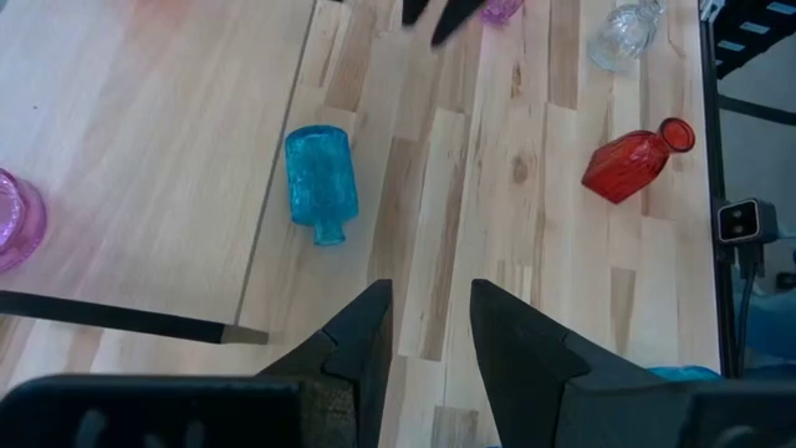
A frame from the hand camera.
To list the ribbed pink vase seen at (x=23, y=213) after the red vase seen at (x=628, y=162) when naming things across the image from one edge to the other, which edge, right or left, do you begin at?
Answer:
right
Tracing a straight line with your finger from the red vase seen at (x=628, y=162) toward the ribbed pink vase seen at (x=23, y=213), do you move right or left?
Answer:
left
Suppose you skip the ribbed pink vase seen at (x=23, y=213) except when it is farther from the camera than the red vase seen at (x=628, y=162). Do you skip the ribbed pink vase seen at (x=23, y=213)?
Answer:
yes
